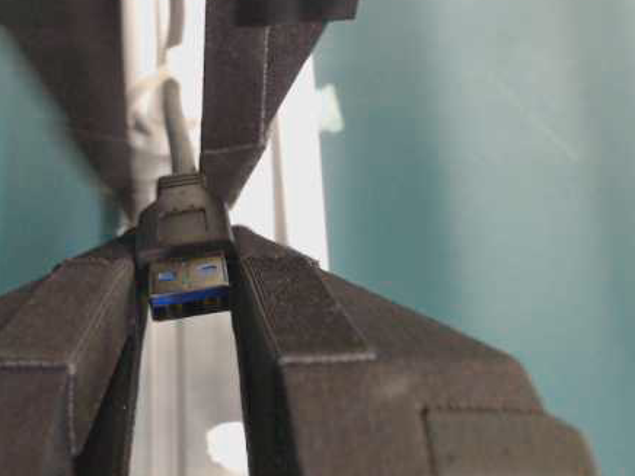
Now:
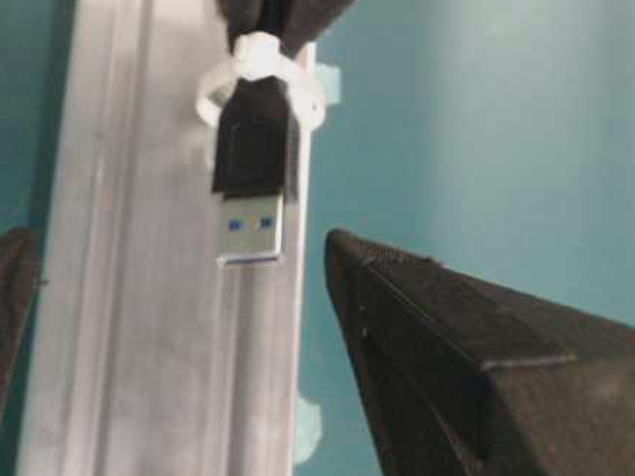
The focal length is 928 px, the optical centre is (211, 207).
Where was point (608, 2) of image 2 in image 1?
[610, 263]
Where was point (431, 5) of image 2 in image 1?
[443, 290]
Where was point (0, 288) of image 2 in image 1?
on the gripper
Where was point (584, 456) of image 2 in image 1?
on the gripper
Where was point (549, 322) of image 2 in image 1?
on the gripper
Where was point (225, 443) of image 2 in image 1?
out of view
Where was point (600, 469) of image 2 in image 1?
on the gripper
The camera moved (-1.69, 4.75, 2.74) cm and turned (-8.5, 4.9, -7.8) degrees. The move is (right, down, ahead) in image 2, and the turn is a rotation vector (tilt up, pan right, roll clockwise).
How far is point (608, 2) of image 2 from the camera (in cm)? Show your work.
In image 1: (610, 263)
Lens distortion: small
Corrected for the turn = (610, 263) rotated by (8.5, -4.9, 7.8) degrees = (517, 172)
Shift in y = 172 - 2 = 170 px
Pixels from centre = 172 - 207 = -35 px
Depth = (focal length * move down - pixels from centre * move ahead) / shift = (928 * 4.75 - (-35) * 2.74) / 170 = (4408 - (-95.9)) / 170 = 4503.9 / 170 = 26.5 cm
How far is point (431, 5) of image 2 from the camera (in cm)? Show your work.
In image 1: (443, 290)
Lens distortion: small
Corrected for the turn = (443, 290) rotated by (8.5, -4.9, 7.8) degrees = (356, 177)
Shift in y = 177 - 5 = 172 px
Pixels from centre = 177 - 207 = -30 px
Depth = (focal length * move down - pixels from centre * move ahead) / shift = (928 * 4.75 - (-30) * 2.74) / 172 = (4408 - (-82.2)) / 172 = 4490.2 / 172 = 26.1 cm
